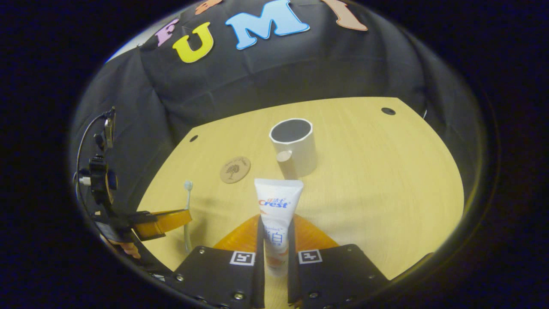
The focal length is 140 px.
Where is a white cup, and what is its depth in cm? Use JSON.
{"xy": [290, 134], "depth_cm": 26.8}
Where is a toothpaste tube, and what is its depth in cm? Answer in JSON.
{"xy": [279, 192], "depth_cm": 11.5}
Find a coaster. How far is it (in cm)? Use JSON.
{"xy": [235, 168], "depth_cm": 33.4}
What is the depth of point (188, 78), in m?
0.555
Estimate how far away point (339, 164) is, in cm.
25.8
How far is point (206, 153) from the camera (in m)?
0.440
